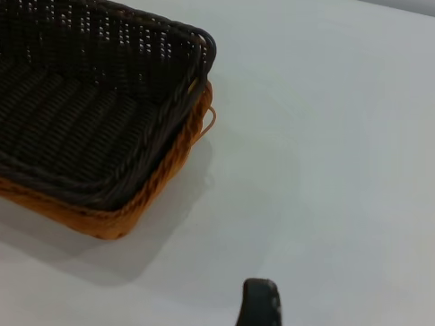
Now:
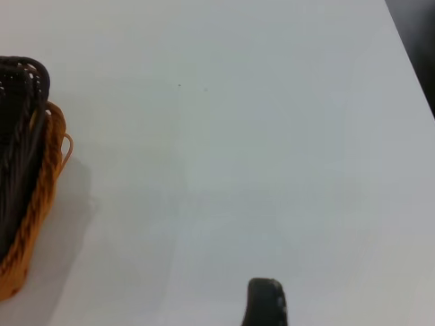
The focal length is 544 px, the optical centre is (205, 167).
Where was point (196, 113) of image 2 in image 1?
[331, 128]
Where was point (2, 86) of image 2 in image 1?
[170, 49]
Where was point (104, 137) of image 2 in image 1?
[237, 124]
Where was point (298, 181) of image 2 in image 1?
[415, 225]
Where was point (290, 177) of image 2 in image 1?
[407, 219]
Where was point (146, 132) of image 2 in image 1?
[278, 131]
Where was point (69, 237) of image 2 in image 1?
[181, 204]
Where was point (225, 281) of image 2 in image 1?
[314, 295]
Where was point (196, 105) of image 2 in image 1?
[334, 120]
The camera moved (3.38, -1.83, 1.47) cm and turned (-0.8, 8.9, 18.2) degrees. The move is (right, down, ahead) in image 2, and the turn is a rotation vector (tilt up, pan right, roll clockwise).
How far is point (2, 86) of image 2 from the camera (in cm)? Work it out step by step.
In image 1: (170, 49)
Lens distortion: small
With the camera's turn undone = (170, 49) rotated by (0.8, -8.9, -18.2) degrees = (47, 69)
Shift in x = 47 - 2 = 45 px
Pixels from centre = 47 - 205 = -158 px
Depth = (focal length * move right - pixels from centre * move ahead) / shift = (544 * 3.38 - (-158) * 1.47) / 45 = (1838.72 - (-232.26)) / 45 = 2070.98 / 45 = 46.0 cm
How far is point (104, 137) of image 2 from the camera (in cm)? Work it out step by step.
In image 1: (237, 124)
Lens distortion: small
With the camera's turn undone = (237, 124) rotated by (0.8, -8.9, -18.2) degrees = (137, 122)
Shift in x = 137 - 104 = 33 px
Pixels from centre = 137 - 205 = -68 px
Depth = (focal length * move right - pixels from centre * move ahead) / shift = (544 * 3.38 - (-68) * 1.47) / 33 = (1838.72 - (-99.96)) / 33 = 1938.68 / 33 = 58.7 cm
